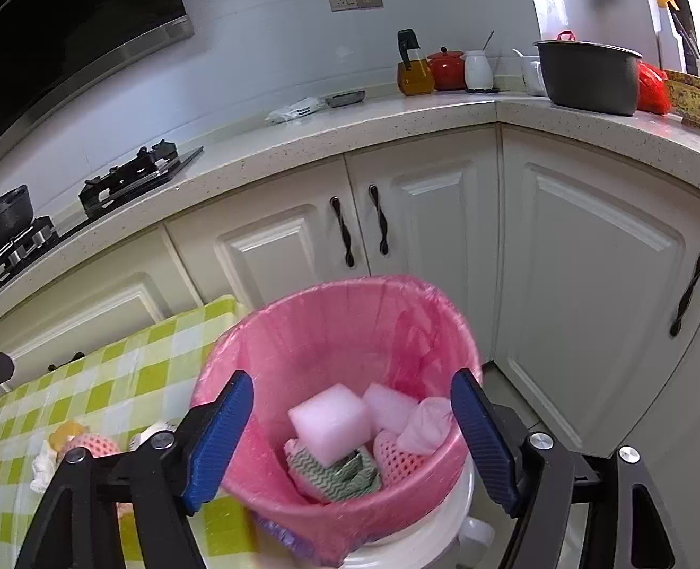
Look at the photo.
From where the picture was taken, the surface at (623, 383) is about 38.5 cm away.
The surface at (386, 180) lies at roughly 51.3 cm from the camera.
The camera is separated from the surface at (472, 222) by 60.4 cm.
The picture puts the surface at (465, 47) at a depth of 72.5 cm.
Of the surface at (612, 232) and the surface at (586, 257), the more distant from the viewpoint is the surface at (586, 257).
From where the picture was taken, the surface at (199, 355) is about 40.3 cm away.
